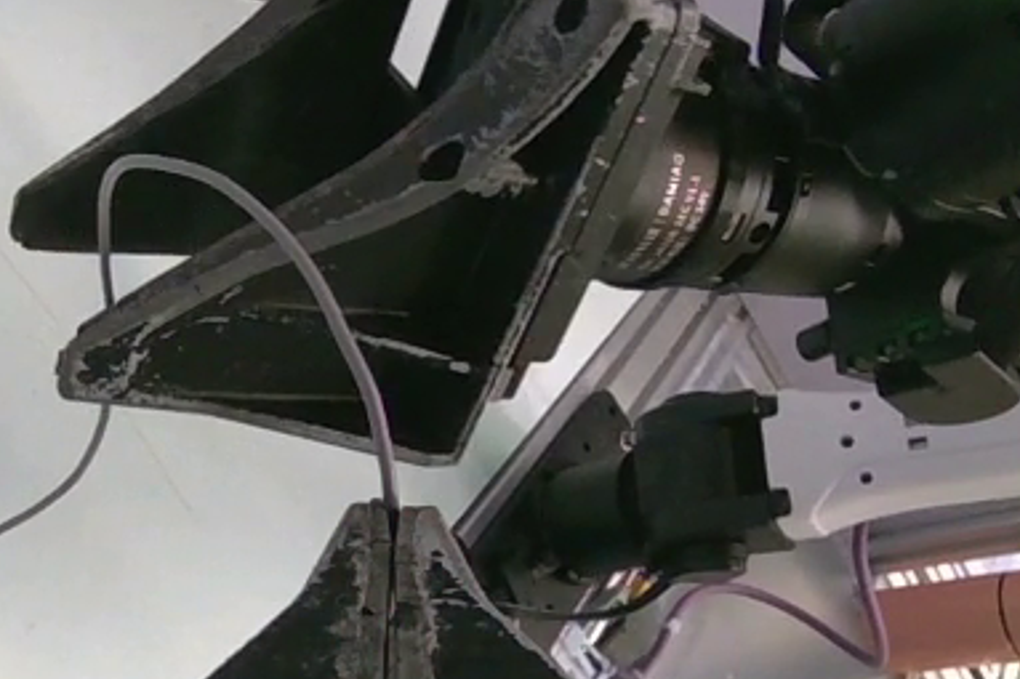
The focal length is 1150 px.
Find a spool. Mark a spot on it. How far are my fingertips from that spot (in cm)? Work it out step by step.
Where the fingertips would meet: at (395, 526), depth ≈ 14.9 cm
Spool: at (984, 619), depth ≈ 80.3 cm
Forward = object depth - fingertip depth = 80.3 - 14.9 = 65.4 cm
Right of the fingertips ≈ 40.8 cm
Down from the fingertips ≈ 15.0 cm
Total distance = √(forward² + right² + down²) = √(65.4² + 40.8² + 15.0²) = 78.5 cm
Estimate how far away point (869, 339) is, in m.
0.30
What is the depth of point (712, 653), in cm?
72.3
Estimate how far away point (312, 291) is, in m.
0.21
